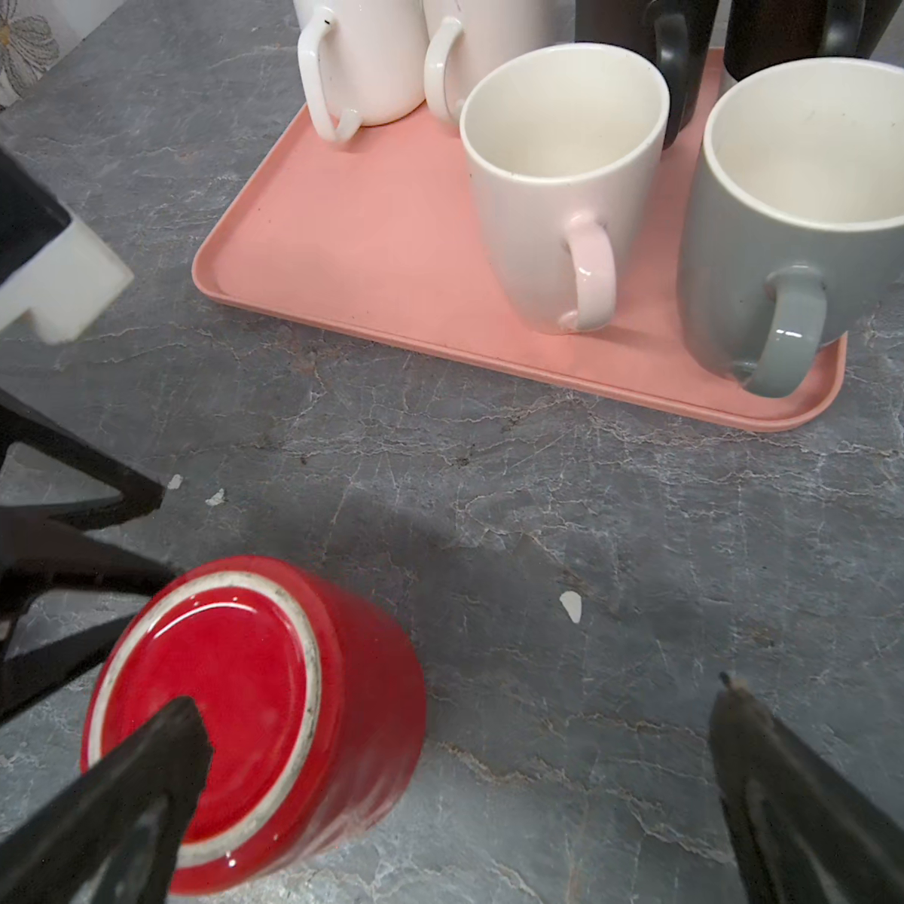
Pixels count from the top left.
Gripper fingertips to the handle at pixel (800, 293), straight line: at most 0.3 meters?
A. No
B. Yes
B.
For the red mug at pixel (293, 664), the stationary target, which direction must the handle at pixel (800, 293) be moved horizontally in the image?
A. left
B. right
A.
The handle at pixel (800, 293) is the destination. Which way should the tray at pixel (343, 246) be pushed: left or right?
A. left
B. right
B.
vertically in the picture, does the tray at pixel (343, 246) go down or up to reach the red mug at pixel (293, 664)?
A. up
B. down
B.
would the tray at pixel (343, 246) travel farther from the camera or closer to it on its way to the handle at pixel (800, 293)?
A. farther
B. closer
B.
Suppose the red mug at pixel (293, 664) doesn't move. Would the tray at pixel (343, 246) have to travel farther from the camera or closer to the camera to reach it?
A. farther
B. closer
B.
